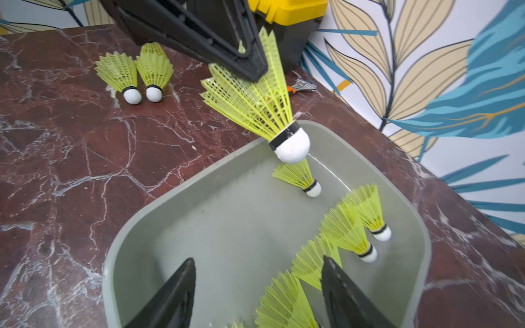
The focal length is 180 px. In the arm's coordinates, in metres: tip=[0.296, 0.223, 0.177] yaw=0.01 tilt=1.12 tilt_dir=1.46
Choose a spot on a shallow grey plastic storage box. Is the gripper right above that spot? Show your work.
Shallow grey plastic storage box: pixel (238, 220)
Where the gripper would land: (226, 291)
Gap right in the picture: about 0.009 m
Gap up in the picture: about 0.082 m
Picture right, in the arm's axes = (cos(yaw), sin(yaw)) = (cos(0.01), sin(0.01)) = (1.000, 0.010)
Picture up, in the arm's axes = (-sin(yaw), cos(yaw)) = (-0.010, 1.000)
Move = gap right * picture right + gap up * picture up = 0.009 * (1.000, 0.010) + 0.082 * (-0.010, 1.000) = (0.008, 0.082) m
New position = tip + move = (0.296, 0.223) + (0.008, 0.082) = (0.304, 0.305) m
Distance to move = sqrt(0.008^2 + 0.082^2) = 0.082 m
Lined up (within 0.02 m)? 0.082 >= 0.02, so no
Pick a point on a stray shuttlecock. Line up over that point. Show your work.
Stray shuttlecock: pixel (115, 69)
Where the gripper would land: (226, 291)
Gap right in the picture: about -0.228 m
Gap up in the picture: about 0.296 m
Picture right, in the arm's axes = (cos(yaw), sin(yaw)) = (cos(0.01), sin(0.01)) = (1.000, 0.010)
Picture up, in the arm's axes = (-sin(yaw), cos(yaw)) = (-0.010, 1.000)
Move = gap right * picture right + gap up * picture up = -0.228 * (1.000, 0.010) + 0.296 * (-0.010, 1.000) = (-0.231, 0.294) m
New position = tip + move = (0.296, 0.223) + (-0.231, 0.294) = (0.065, 0.517) m
Distance to move = sqrt((-0.231)^2 + 0.294^2) = 0.374 m
Already lined up (within 0.02 m)? 0.374 >= 0.02, so no
